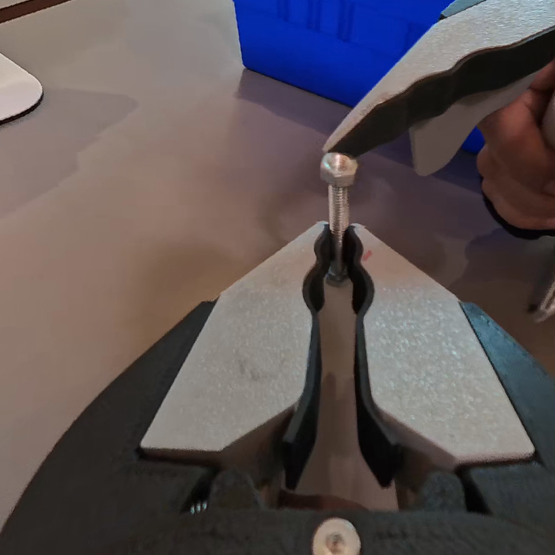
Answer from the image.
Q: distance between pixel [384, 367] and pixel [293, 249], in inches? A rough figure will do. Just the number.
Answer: 2
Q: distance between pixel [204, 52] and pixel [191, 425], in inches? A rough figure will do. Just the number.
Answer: 14
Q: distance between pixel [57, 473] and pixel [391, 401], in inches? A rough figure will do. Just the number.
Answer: 2
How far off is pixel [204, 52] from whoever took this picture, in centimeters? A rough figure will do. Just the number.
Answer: 35
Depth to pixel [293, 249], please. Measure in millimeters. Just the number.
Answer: 115
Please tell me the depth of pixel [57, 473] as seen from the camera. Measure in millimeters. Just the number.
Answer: 69
